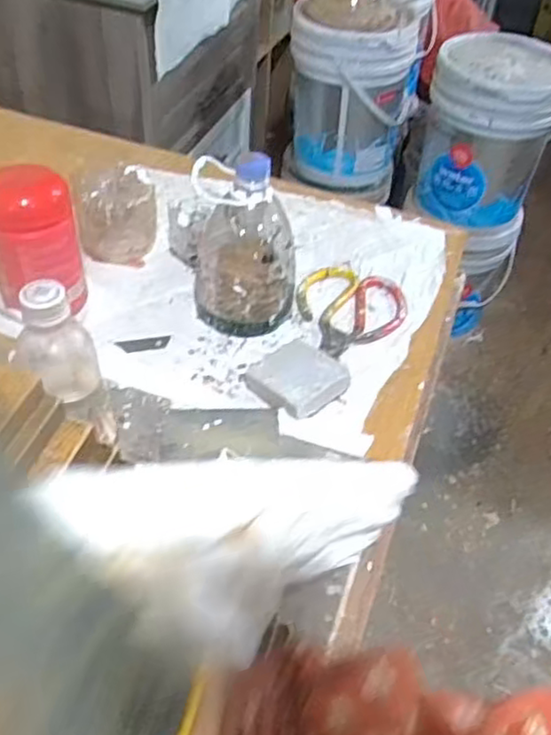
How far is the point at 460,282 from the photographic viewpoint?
0.805 metres

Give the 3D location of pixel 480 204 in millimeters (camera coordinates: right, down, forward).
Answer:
(488, -387, 1646)

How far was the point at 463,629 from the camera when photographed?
1.367m

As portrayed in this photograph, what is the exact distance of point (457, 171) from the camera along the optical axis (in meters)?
1.617

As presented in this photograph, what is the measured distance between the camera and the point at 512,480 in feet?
5.341

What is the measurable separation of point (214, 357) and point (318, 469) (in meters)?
0.356

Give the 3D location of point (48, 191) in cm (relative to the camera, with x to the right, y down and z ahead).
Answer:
(-20.4, -15.7, 62.6)

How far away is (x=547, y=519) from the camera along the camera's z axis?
5.064 ft

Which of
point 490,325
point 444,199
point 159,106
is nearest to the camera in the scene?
point 159,106

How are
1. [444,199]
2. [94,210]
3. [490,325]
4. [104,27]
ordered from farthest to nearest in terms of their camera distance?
[490,325] → [444,199] → [104,27] → [94,210]

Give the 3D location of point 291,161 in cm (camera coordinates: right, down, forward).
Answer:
(4.4, -56.6, 191.8)

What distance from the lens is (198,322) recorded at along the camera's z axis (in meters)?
0.718

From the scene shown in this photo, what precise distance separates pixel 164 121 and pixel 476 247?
0.832 metres

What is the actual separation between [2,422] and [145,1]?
48.47 inches

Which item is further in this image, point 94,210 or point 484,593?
point 484,593

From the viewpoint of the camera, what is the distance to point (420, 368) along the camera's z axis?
69.3cm

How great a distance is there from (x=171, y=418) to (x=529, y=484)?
1.267m

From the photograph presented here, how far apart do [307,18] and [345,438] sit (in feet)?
4.405

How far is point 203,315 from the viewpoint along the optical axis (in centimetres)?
71.5

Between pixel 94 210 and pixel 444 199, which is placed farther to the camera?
pixel 444 199

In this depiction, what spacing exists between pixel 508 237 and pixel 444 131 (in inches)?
13.54

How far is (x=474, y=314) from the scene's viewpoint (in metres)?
1.889

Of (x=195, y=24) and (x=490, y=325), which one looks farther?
(x=490, y=325)
